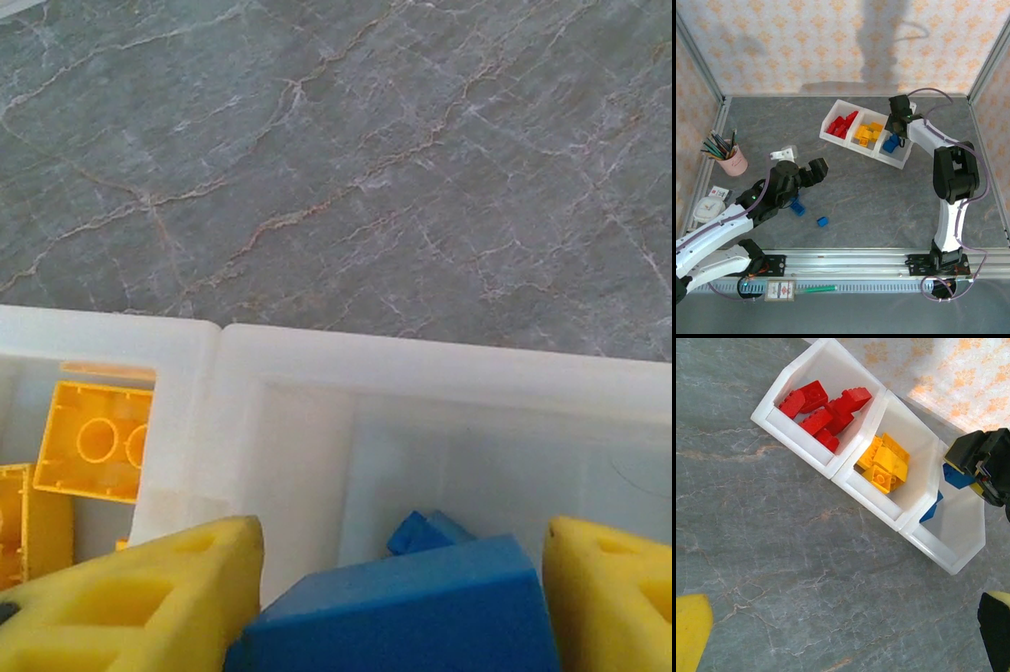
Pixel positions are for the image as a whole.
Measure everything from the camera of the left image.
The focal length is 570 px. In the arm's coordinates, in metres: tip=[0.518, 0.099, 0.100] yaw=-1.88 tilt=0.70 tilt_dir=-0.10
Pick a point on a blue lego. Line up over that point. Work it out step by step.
Blue lego: pixel (420, 626)
Where the gripper would land: (406, 544)
Error right in the picture ≈ 0.006 m
Error up in the picture ≈ -0.008 m
Picture right, in the arm's axes = (cos(yaw), sin(yaw)) = (cos(-1.88), sin(-1.88)) = (-0.304, -0.953)
Picture up, in the arm's axes = (-sin(yaw), cos(yaw)) = (0.953, -0.304)
Move = error right × picture right + error up × picture up = 0.006 × (-0.304, -0.953) + (-0.008) × (0.953, -0.304) = (-0.009, -0.003) m
Target = tip + move = (0.518, 0.099) + (-0.009, -0.003) = (0.509, 0.096) m
Length of the move = √((-0.009)² + (-0.003)²) = 0.009 m
Lined up already (within 0.02 m)? 0.009 < 0.02, so yes
